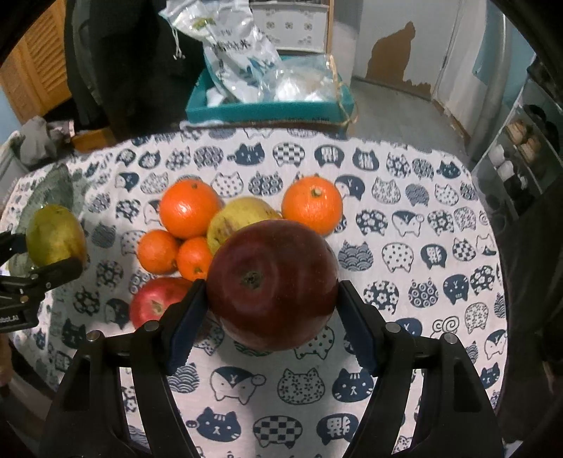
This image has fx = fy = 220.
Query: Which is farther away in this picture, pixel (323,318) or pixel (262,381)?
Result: pixel (262,381)
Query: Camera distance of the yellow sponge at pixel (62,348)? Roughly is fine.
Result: yellow sponge not visible
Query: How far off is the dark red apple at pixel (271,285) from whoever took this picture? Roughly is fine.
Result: about 9 cm
